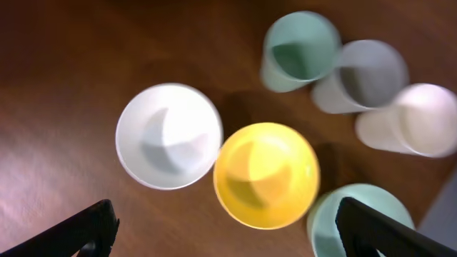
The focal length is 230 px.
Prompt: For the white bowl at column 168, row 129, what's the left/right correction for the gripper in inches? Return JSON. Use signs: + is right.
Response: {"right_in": -3.1}

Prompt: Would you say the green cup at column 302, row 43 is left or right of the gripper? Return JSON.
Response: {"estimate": "right"}

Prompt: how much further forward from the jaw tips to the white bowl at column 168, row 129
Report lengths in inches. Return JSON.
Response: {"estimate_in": 8.1}

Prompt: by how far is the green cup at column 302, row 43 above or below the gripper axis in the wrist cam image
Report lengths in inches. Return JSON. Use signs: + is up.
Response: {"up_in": 1.6}

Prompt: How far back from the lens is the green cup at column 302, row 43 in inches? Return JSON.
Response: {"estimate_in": 11.4}

